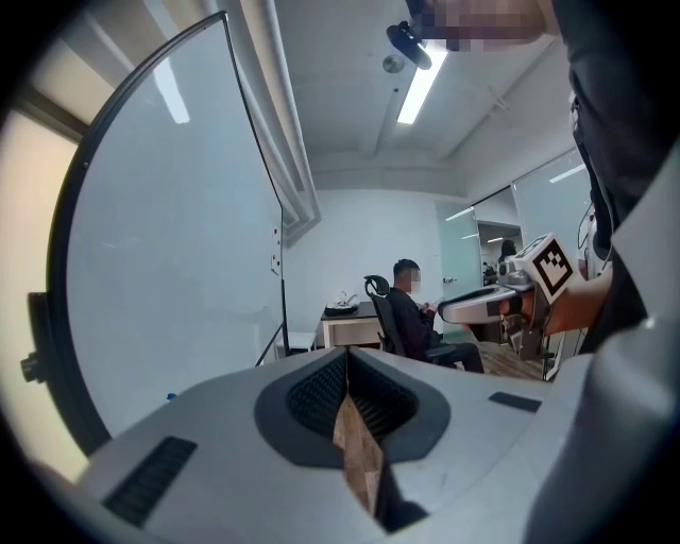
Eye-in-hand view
For this photo, is the spot at pixel (335, 206) or the spot at pixel (242, 185) closer to the camera?
Answer:
the spot at pixel (242, 185)
For this photo, is the spot at pixel (426, 253) or the spot at pixel (361, 412) closer to the camera?
Answer:
the spot at pixel (361, 412)
For this photo, is the spot at pixel (423, 311) or the spot at pixel (458, 146) closer to the camera?
Answer:
the spot at pixel (423, 311)
What is the direct line distance between the spot at pixel (423, 311) and the spot at pixel (426, 253), in centimeters?
Answer:
~160.0 centimeters
